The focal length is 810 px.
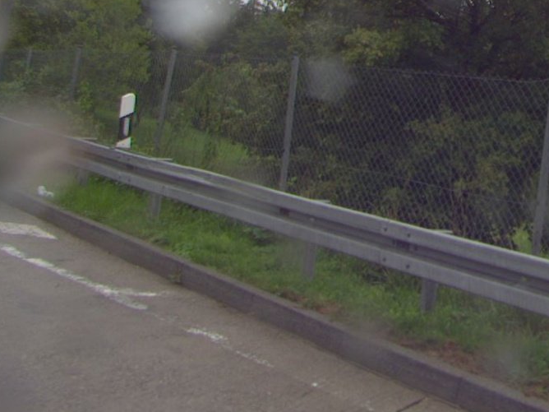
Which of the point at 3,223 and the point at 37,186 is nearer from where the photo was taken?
the point at 3,223

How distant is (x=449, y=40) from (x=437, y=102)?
1.30 meters

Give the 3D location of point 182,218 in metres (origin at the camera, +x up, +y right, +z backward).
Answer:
(-0.11, -0.90, -8.90)

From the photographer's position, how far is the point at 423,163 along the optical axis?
12.4 metres

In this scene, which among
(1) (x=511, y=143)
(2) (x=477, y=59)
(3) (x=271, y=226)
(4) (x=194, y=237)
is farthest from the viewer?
(2) (x=477, y=59)

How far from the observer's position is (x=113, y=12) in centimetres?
4075

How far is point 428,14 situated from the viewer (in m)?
14.2

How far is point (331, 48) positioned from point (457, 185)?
330 cm

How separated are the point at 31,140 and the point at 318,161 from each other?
5189 mm

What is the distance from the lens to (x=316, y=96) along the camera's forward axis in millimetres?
15329

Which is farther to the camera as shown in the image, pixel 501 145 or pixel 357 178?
pixel 357 178

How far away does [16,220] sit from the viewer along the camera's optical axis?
8995 millimetres

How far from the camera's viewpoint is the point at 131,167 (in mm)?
8665

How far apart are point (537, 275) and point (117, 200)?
2991 cm

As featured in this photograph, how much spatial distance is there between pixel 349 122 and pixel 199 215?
719cm

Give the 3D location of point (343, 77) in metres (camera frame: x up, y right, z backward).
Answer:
(2.12, 1.20, -14.00)

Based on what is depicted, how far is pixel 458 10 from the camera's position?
13.8 meters

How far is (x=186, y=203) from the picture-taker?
7523mm

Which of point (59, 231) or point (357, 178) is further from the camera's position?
point (357, 178)

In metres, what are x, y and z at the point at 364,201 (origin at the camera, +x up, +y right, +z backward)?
(0.07, 1.54, -13.87)

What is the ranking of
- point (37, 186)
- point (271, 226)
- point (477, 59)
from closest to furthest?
1. point (271, 226)
2. point (37, 186)
3. point (477, 59)

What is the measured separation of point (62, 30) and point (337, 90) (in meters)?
33.1

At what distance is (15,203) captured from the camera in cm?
996
